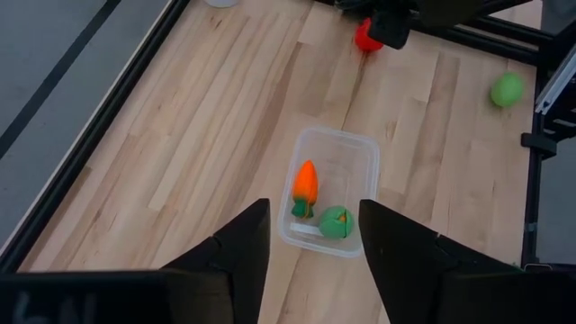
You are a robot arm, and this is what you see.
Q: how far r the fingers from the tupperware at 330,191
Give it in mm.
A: 382
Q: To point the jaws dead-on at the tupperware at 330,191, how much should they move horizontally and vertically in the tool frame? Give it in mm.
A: right: 56, down: 152
